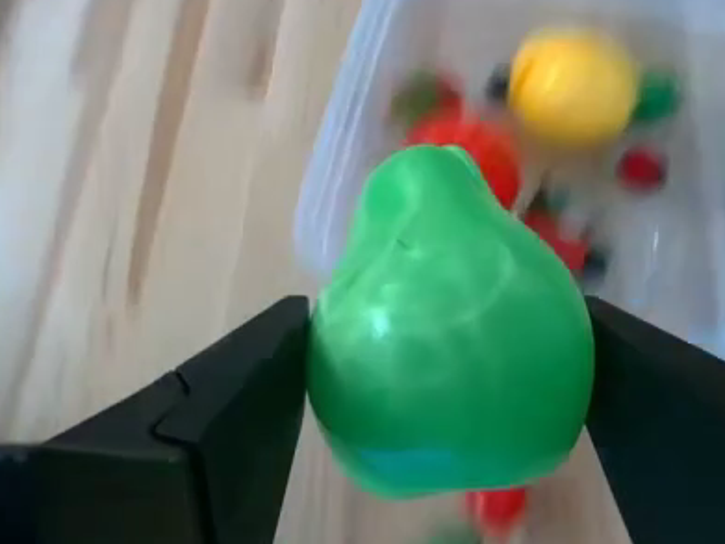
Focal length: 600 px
Suppose the green toy pear leans over sideways onto the yellow fruit at 573,71. Which side of the green toy pear should be propped, right or left, camera's view? Answer: Right
If the camera faces along -z, as in OpenGL, which would have the larger z coordinate, the red tomato at 496,507 or the green toy pear? Answer: The green toy pear
Suppose the red tomato at 496,507 and the green toy pear were aligned directly in front of the lens, one behind the other. Which would hide the other, the green toy pear or the red tomato at 496,507? Answer: The green toy pear
If the photo were a map with north at the top, would the green toy pear be north of the yellow fruit at 573,71? Answer: No
A tray lid slides in from the camera's right side. Which is hidden first: the green toy pear or the yellow fruit at 573,71? Answer: The yellow fruit
